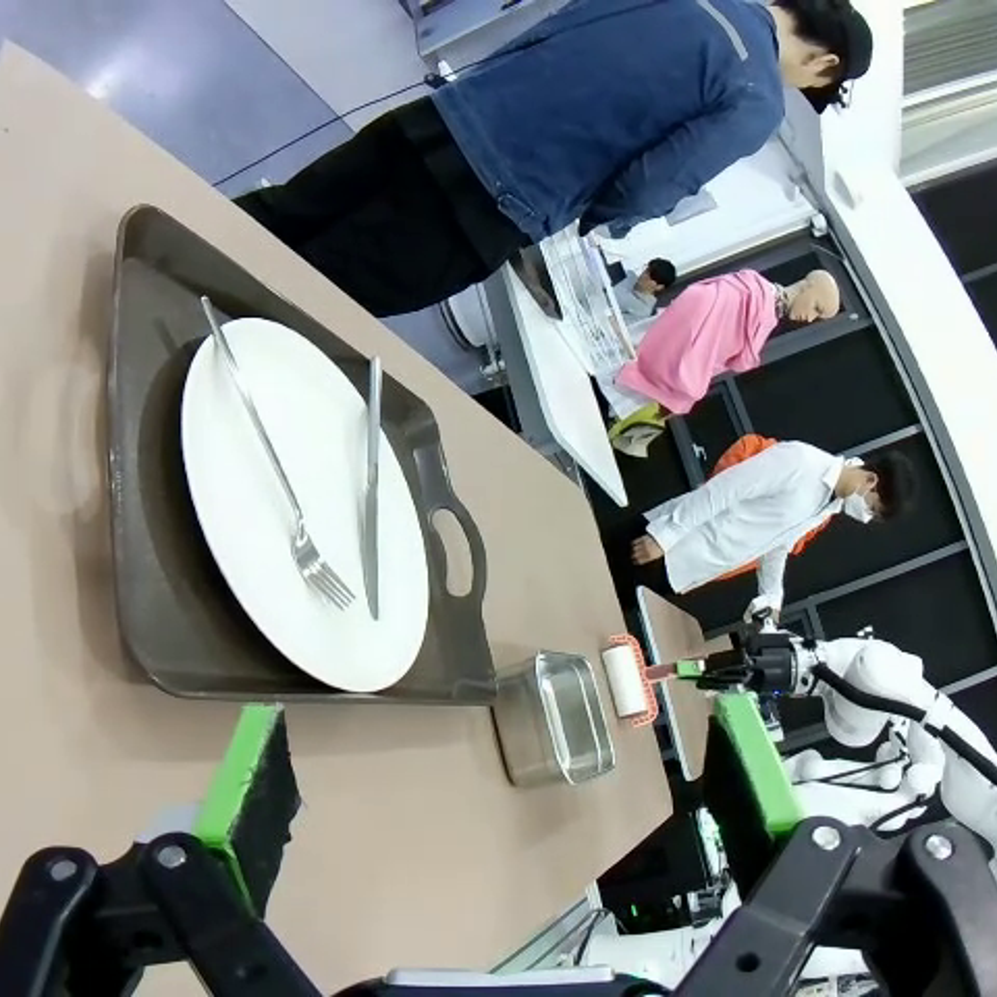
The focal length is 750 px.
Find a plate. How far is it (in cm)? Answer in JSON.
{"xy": [312, 410], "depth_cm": 51.5}
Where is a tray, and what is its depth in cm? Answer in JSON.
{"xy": [192, 638], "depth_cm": 35.1}
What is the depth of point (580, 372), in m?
1.892
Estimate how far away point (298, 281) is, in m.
0.602
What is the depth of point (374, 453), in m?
0.562
